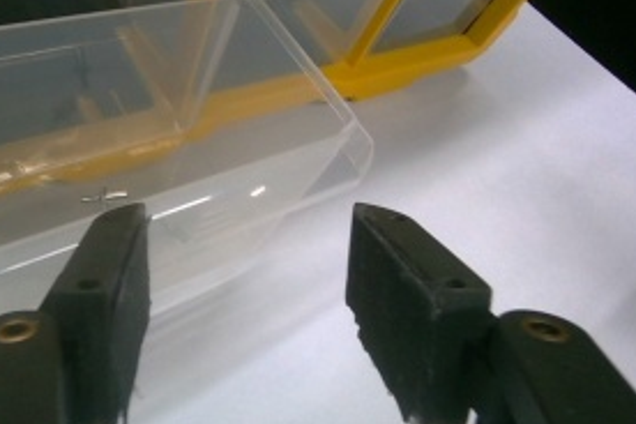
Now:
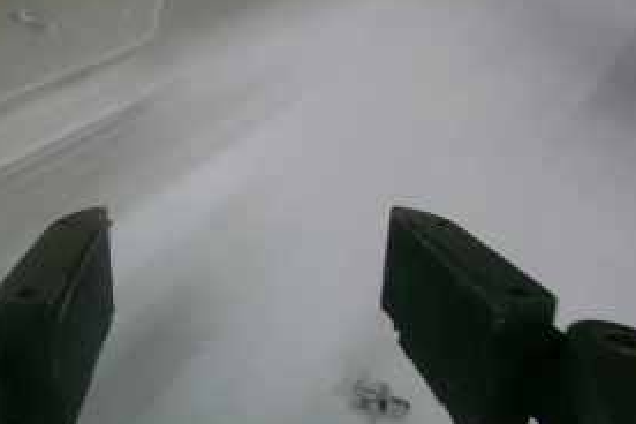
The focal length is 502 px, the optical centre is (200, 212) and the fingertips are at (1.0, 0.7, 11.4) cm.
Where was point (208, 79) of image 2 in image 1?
[291, 263]
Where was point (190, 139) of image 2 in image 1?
[269, 319]
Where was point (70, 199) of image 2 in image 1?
[172, 363]
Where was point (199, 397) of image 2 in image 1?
out of view
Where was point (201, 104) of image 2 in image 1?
[283, 287]
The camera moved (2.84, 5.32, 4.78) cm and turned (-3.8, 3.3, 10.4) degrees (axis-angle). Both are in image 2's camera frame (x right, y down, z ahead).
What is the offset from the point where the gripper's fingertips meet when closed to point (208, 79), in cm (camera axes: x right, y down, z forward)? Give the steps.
Same point in image 1: (291, 263)
Lens distortion: small
With the camera's turn undone = (291, 263) rotated by (3.8, -3.3, -10.4) degrees = (266, 215)
Disparity in y = 215 - 79 = 136 px
Pixels from centre = 215 - 212 = 3 px
Depth = (focal length * move down - pixels from centre * move ahead) / disparity = (502 * 5.32 - 3 * 4.78) / 136 = (2670.64 - 14.34) / 136 = 2656.3 / 136 = 19.5 cm
Right of the camera = (x - centre x) * depth / focal length = (208 - 200) * 19.5 / 502 = 0.3 cm
Down from the camera = (y - centre y) * depth / focal length = (79 - 212) * 19.5 / 502 = -5.2 cm
From the fingertips = (right, down, depth) - fingertips = (0.3, -5.2, 19.5) - (1.0, 0.7, 11.4) = (-0.7, -5.9, 8.1) cm
Between the fingers? no
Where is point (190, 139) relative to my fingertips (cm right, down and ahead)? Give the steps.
Same point in image 1: (269, 319)
Lens distortion: small
With the camera's turn undone = (269, 319) rotated by (3.8, -3.3, -10.4) degrees = (254, 273)
Disparity in y = 273 - 139 = 134 px
Pixels from centre = 273 - 212 = 61 px
Depth = (focal length * move down - pixels from centre * move ahead) / disparity = (502 * 5.32 - 61 * 4.78) / 134 = (2670.64 - 291.58) / 134 = 2379.06 / 134 = 17.8 cm
Right of the camera = (x - centre x) * depth / focal length = (190 - 200) * 17.8 / 502 = -0.4 cm
Down from the camera = (y - centre y) * depth / focal length = (139 - 212) * 17.8 / 502 = -2.6 cm
From the fingertips = (right, down, depth) - fingertips = (-0.4, -2.6, 17.8) - (1.0, 0.7, 11.4) = (-1.4, -3.3, 6.4) cm
Between the fingers? no
